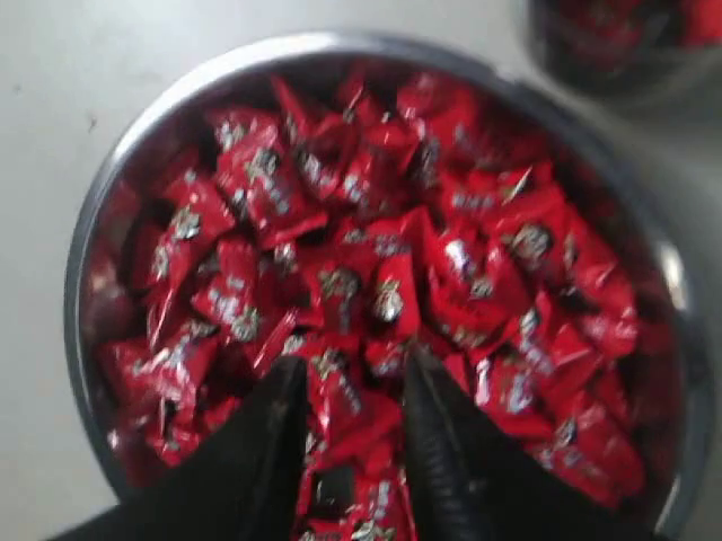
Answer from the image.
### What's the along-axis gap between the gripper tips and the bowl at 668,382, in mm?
39 mm

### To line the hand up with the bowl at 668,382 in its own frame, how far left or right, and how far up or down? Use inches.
right by 3.6 in and down by 0.9 in

